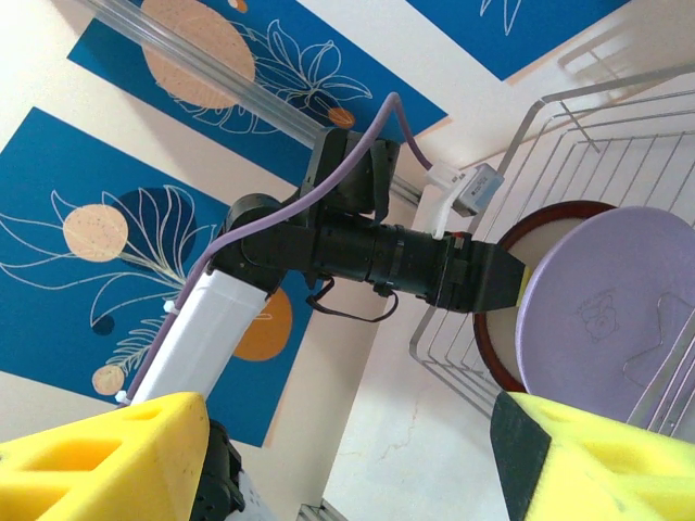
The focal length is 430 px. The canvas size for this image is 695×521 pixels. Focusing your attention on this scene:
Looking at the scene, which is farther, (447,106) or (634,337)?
(447,106)

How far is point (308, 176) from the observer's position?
14.00 inches

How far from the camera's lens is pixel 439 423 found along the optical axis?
636 millimetres

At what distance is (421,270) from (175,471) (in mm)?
305

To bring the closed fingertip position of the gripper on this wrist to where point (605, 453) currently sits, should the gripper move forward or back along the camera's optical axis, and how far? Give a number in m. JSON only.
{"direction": "back", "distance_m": 0.023}

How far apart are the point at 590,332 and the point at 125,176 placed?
2.541 feet

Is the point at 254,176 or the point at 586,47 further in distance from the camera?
the point at 254,176

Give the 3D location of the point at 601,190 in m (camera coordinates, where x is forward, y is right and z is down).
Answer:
(0.548, 0.331, -0.091)

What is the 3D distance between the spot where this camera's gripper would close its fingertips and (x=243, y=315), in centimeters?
27.2

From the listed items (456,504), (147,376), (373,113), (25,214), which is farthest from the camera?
(373,113)

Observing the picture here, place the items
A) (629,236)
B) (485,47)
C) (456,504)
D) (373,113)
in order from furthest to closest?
(373,113) → (485,47) → (456,504) → (629,236)

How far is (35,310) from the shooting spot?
692 mm

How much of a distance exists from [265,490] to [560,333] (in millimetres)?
706

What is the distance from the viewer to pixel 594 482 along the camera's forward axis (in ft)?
0.192

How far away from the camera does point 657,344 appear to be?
13.07 inches

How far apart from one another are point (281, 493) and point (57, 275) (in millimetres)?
579

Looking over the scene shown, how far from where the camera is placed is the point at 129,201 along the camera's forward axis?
2.549 feet

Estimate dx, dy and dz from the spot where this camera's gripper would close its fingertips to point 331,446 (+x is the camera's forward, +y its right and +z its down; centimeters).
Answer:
(80.4, -3.0, 36.0)

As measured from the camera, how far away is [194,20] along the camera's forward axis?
767mm

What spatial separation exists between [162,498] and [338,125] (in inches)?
35.84

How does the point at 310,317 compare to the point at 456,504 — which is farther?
the point at 310,317

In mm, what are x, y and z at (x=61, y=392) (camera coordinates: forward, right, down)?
(694, -466, 217)

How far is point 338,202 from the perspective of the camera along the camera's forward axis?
35.0 cm

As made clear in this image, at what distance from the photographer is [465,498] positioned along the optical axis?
0.539 m

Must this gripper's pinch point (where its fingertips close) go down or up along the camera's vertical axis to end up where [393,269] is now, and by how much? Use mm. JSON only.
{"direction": "up", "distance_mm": 26}

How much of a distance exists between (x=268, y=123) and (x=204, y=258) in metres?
0.651

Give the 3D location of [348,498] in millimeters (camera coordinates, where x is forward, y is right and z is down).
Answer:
(739, 5, 416)
